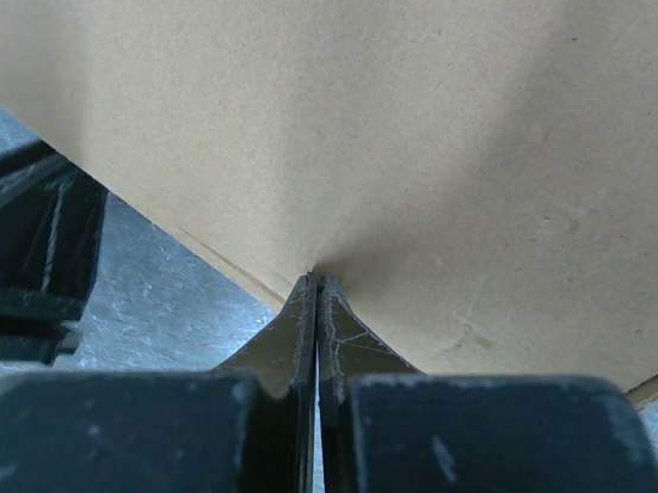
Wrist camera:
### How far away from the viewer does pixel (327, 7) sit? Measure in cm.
~11.3 centimeters

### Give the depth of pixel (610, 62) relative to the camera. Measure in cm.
~9.8 centimeters

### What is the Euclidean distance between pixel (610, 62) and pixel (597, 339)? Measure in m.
~0.070 meters

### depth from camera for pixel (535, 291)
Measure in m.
~0.124 meters

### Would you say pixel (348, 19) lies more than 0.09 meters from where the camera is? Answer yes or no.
yes

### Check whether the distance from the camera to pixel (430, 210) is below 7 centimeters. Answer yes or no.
no

